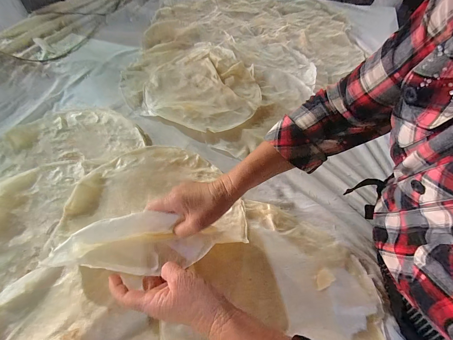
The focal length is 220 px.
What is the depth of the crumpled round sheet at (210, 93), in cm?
64.3
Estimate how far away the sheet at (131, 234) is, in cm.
31.7
